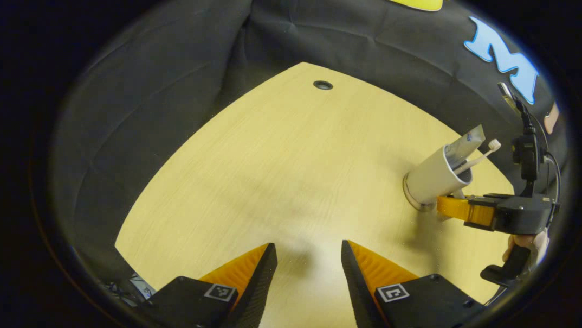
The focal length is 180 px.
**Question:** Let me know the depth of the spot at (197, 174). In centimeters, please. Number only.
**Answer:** 30

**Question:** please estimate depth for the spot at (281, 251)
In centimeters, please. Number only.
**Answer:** 23

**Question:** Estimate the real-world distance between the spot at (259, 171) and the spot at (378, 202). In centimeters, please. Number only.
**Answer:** 23

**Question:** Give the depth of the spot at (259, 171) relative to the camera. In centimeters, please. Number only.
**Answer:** 31

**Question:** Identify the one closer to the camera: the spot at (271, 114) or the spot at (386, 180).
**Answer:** spot at (386, 180)

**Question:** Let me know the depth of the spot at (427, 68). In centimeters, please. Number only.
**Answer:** 34

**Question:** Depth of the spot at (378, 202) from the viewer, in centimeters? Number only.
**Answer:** 28

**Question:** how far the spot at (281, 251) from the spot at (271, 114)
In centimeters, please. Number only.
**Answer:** 32

